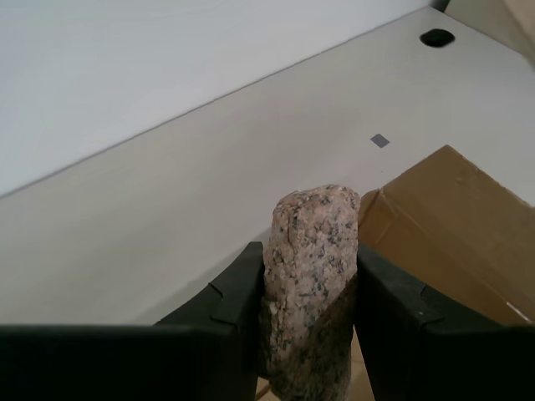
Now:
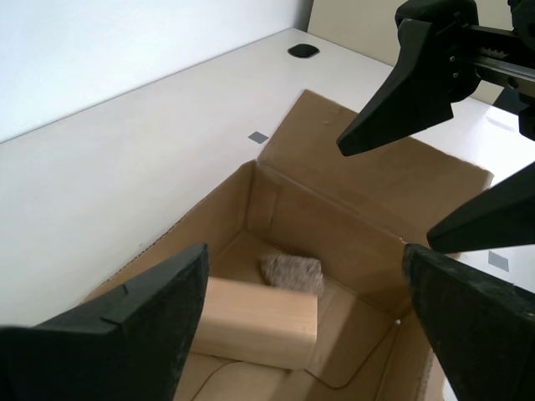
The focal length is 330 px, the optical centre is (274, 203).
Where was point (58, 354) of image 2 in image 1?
on the gripper
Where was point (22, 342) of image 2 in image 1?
on the gripper
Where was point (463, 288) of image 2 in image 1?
on the gripper
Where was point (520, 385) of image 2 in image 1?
on the gripper
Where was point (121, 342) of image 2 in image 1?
on the gripper
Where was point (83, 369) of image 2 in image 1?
on the gripper
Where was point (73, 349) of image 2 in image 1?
on the gripper
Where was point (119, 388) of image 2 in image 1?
on the gripper
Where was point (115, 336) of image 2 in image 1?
on the gripper
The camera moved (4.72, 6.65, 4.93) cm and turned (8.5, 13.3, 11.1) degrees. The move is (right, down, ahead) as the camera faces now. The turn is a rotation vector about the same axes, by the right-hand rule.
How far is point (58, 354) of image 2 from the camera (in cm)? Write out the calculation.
Same point in image 1: it moves with the camera, so can't triangulate
Depth ~ 4.3 cm
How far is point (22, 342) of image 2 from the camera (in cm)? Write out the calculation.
Same point in image 1: it moves with the camera, so can't triangulate
Depth ~ 3.8 cm
